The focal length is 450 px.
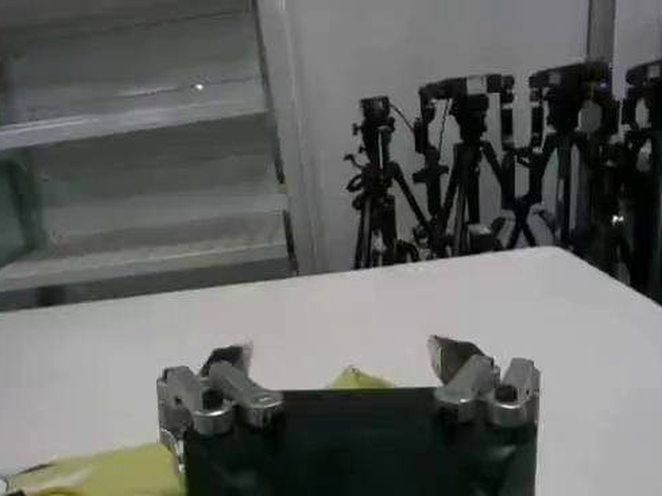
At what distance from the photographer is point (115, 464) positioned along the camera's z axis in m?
0.35

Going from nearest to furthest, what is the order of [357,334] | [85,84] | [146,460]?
1. [146,460]
2. [357,334]
3. [85,84]

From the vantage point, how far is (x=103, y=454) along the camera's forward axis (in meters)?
0.37

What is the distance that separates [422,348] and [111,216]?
54.44 inches

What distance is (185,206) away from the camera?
4.999 feet

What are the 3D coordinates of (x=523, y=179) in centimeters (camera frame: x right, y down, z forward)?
(67.0, -23.6, 154.8)

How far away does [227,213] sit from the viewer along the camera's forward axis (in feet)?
5.02

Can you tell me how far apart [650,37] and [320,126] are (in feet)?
3.97

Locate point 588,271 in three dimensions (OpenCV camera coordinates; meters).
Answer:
(0.346, 0.032, 0.593)

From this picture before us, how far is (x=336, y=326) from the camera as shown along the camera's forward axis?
0.54 meters

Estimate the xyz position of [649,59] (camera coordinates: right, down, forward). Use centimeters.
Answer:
(114.2, -67.4, 159.1)

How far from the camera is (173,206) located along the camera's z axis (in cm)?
152.4

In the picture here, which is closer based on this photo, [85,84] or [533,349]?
[533,349]

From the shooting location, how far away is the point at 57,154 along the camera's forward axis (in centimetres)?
148.1

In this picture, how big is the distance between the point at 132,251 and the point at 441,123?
3.417 ft

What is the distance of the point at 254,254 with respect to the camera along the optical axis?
1.15 m

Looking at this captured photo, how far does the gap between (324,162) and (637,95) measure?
3.268 ft

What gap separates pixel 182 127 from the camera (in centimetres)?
145.4

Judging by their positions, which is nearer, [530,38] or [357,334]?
[357,334]

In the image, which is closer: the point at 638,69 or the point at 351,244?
the point at 638,69

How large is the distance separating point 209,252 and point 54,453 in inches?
31.96

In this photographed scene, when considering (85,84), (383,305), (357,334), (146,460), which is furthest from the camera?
(85,84)

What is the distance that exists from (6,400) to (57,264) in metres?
0.90
